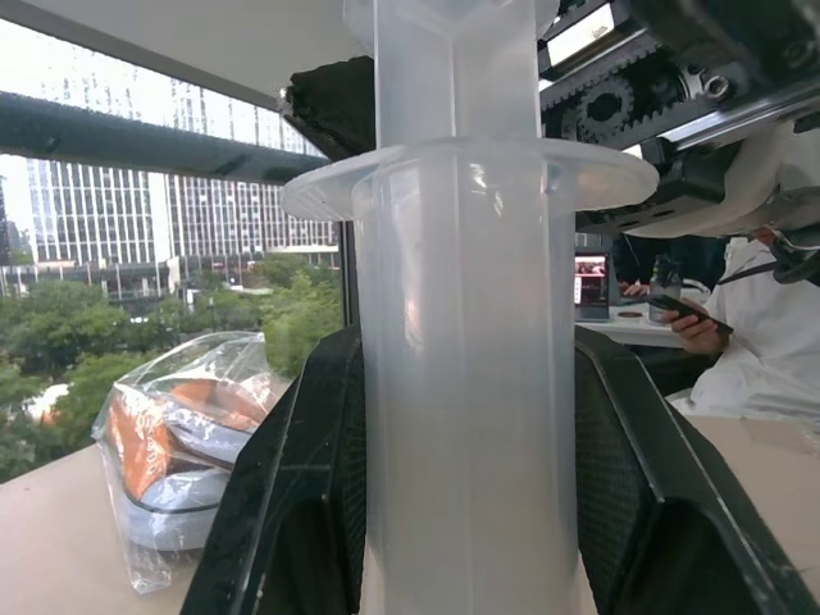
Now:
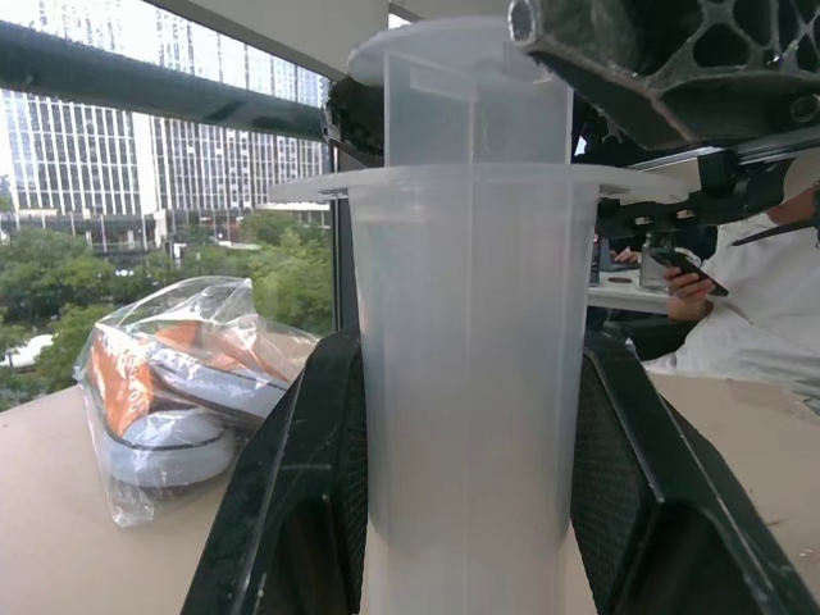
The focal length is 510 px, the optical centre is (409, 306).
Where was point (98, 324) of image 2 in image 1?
[116, 384]
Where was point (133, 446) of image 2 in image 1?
[152, 509]
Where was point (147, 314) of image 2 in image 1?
[164, 372]
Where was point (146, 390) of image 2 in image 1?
[164, 451]
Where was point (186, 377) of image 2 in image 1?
[202, 437]
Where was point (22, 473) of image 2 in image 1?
[41, 535]
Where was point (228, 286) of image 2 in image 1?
[241, 341]
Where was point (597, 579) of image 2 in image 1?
on the gripper
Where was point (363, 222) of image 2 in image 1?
moved
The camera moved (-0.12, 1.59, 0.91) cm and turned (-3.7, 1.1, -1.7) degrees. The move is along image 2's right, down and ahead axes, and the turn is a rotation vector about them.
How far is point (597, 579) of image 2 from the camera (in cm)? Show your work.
Same point in image 1: it moves with the camera, so can't triangulate
Depth by eye ≈ 7.0 cm
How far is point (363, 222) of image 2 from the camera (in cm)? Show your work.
Same point in image 1: it moved, so can't triangulate
Depth by eye ≈ 7.4 cm
